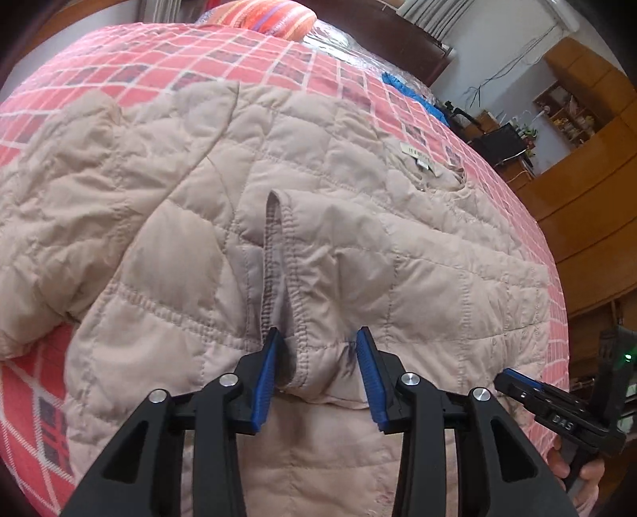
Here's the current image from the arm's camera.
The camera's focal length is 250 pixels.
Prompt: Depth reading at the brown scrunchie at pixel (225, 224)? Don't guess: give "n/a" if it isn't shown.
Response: n/a

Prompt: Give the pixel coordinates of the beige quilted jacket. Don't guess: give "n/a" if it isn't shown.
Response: (326, 206)

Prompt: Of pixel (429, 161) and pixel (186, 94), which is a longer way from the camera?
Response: Pixel (429, 161)

